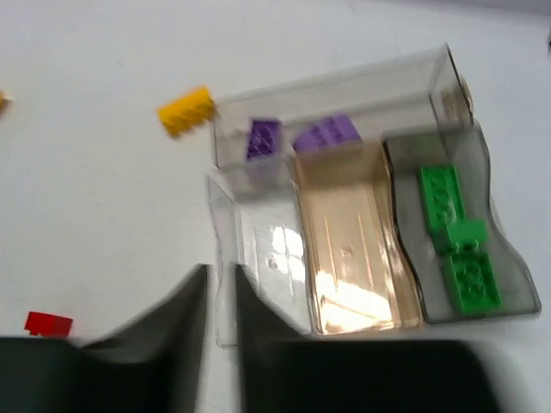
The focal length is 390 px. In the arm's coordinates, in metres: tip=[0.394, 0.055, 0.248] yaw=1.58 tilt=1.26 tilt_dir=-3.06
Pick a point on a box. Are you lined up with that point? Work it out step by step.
Box: at (337, 86)
Where the gripper would land if lowered straight down: (286, 335)
Offset right in the picture ≈ 0.069 m
Offset up in the picture ≈ 0.269 m
Picture right, in the arm's axes = (cos(yaw), sin(yaw)) = (cos(1.58), sin(1.58)) = (-0.009, 1.000)
Picture up, in the arm's axes = (-sin(yaw), cos(yaw)) = (-1.000, -0.009)
Move = offset right × picture right + offset up × picture up = 0.069 × (-0.009, 1.000) + 0.269 × (-1.000, -0.009) = (-0.270, 0.067) m
Goal = tip + move = (0.394, 0.055) + (-0.270, 0.067) = (0.124, 0.122) m
Length of the move = √((-0.270)² + 0.067²) = 0.278 m
Lined up (within 0.02 m)? 0.278 ≥ 0.02, so no
